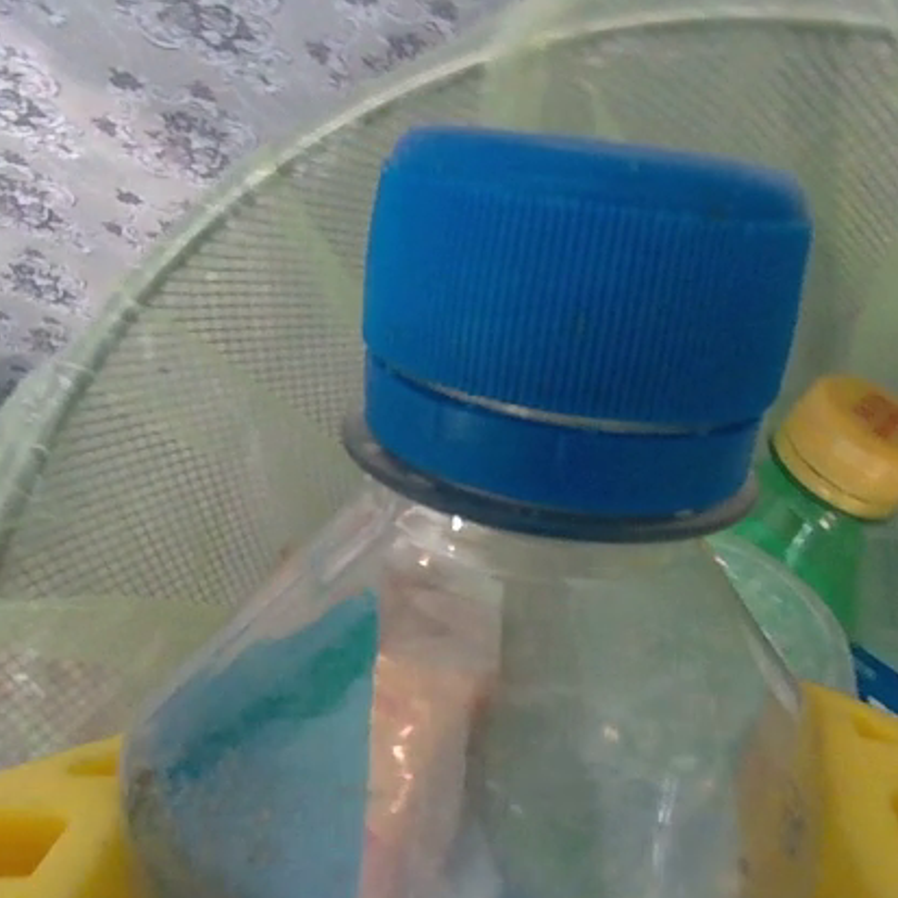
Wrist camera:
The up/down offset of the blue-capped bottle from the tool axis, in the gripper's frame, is 1.0 inches up.
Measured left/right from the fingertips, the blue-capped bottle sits 0.1 inches to the right.
